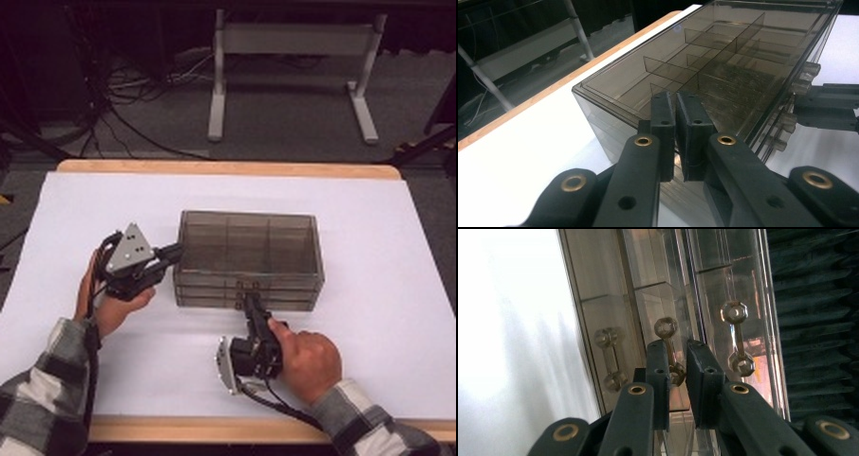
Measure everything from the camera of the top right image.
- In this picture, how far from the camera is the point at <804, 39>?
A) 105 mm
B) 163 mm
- B) 163 mm
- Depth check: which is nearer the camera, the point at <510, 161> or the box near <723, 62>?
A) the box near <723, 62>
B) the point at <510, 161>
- A) the box near <723, 62>
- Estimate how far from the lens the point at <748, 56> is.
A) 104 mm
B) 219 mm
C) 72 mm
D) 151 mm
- B) 219 mm
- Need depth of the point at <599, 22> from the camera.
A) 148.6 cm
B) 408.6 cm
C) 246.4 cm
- C) 246.4 cm
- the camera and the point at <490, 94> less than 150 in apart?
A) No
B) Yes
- B) Yes
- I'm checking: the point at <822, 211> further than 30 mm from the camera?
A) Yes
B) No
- A) Yes
